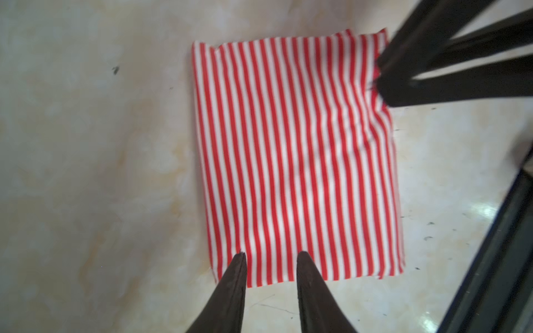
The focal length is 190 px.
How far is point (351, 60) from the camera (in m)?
0.175
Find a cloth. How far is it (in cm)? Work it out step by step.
Position in the image: (295, 121)
Edge pixels: (201, 166), (394, 150)
Apparent size = √((394 − 201)² + (166 − 150)²) = 194 px
Real size ≈ 19.3 cm
Depth = focal length × real size / apparent size = 190 × 19.3 / 194 = 18.9 cm
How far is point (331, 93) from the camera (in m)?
0.176
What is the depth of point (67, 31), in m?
0.191
